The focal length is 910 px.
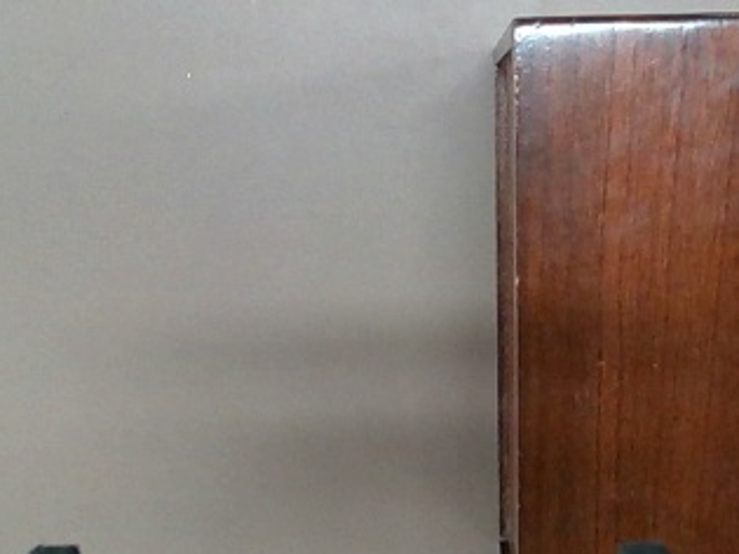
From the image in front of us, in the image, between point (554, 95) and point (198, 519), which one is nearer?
point (554, 95)

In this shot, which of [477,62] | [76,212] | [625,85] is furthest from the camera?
[76,212]

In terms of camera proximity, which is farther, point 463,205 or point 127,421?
point 127,421

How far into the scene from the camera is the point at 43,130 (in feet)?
2.009

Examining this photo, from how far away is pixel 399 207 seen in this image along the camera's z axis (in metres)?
0.602

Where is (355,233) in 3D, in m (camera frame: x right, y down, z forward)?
(-0.009, -0.029, 0.607)

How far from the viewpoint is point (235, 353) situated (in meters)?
0.629

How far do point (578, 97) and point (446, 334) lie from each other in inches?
10.39

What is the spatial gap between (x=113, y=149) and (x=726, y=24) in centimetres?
40.1

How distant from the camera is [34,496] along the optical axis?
26.00 inches

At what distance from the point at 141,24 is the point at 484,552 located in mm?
427

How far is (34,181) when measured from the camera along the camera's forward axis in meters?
0.619

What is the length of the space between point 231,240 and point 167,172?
0.202ft

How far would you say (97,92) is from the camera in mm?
604

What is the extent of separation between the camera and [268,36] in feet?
1.931

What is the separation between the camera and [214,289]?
622 millimetres

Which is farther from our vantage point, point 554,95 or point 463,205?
point 463,205

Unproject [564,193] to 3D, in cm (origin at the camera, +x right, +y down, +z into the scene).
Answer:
(8.4, -3.6, 38.7)

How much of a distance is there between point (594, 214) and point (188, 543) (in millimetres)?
411

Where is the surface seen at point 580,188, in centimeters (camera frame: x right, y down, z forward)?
(9.1, -3.8, 38.6)

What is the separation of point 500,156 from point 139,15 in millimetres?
254

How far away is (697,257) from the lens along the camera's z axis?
38.7 cm

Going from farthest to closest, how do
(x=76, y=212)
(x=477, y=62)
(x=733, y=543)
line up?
(x=76, y=212) > (x=477, y=62) > (x=733, y=543)
